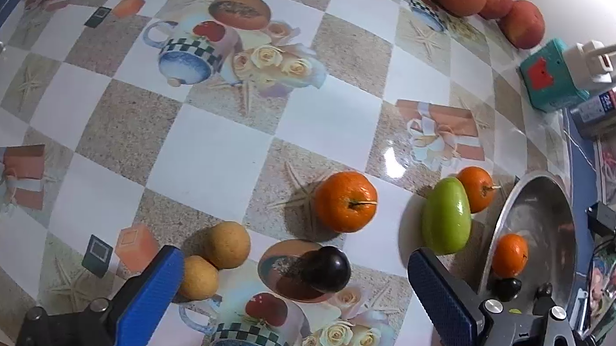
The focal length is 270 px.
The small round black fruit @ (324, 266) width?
28 millimeters
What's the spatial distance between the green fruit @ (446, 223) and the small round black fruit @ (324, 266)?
85 millimeters
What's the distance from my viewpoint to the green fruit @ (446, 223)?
152 millimeters
